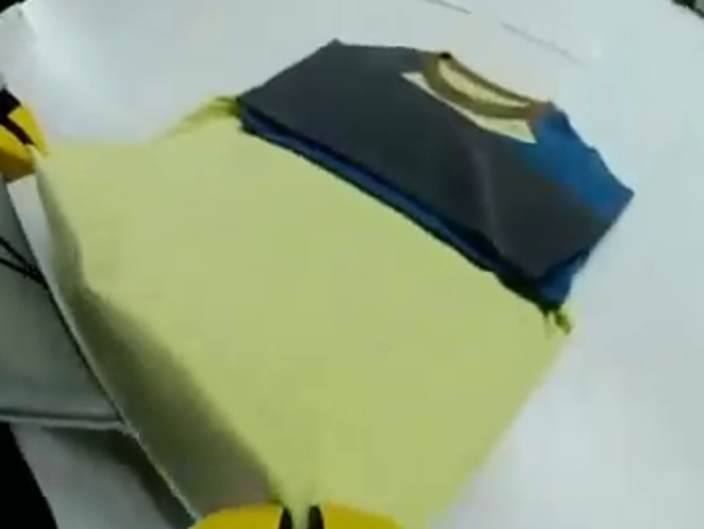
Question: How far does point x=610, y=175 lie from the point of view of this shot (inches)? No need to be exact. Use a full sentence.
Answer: In this image, the depth of point x=610, y=175 is roughly 12in.

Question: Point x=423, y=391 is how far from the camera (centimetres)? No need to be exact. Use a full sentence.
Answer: From the viewpoint of this photo, point x=423, y=391 is 18cm away.

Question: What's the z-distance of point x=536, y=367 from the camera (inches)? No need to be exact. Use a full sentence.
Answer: Looking through the camera, point x=536, y=367 is about 8in away.

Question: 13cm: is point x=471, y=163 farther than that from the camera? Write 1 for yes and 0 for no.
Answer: 1

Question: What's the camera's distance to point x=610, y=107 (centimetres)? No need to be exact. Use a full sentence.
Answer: Point x=610, y=107 sits 37cm from the camera.

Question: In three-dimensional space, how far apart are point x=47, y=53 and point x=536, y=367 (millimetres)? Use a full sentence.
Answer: The distance separating point x=47, y=53 and point x=536, y=367 is roughly 898mm.

